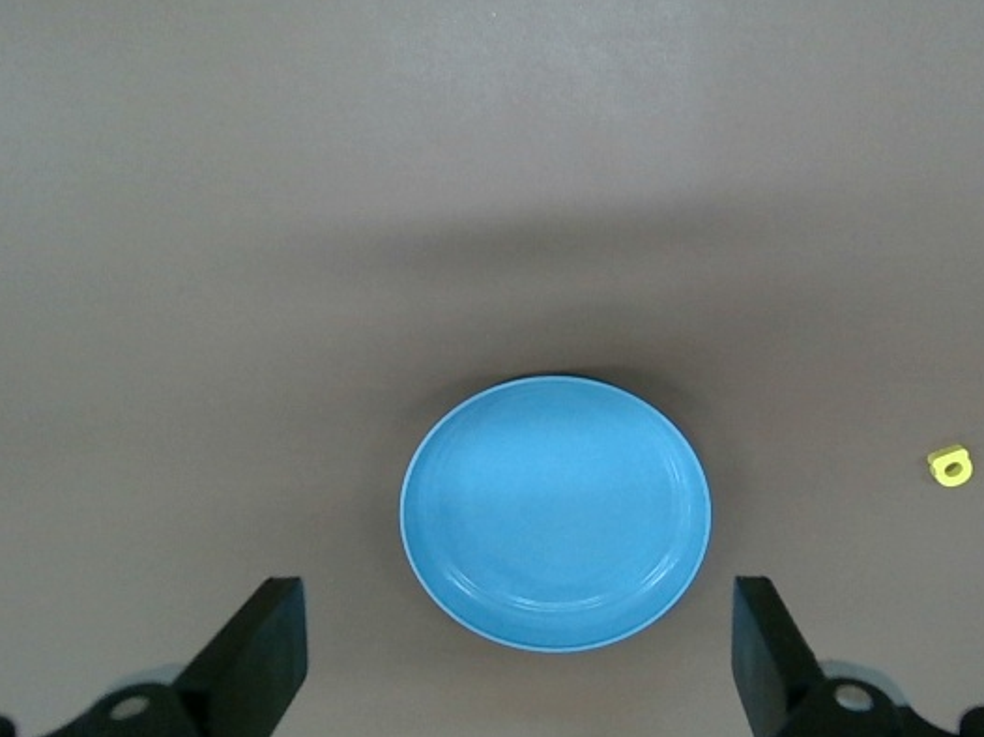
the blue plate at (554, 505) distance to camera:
0.479 m
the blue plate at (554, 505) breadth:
0.197 m
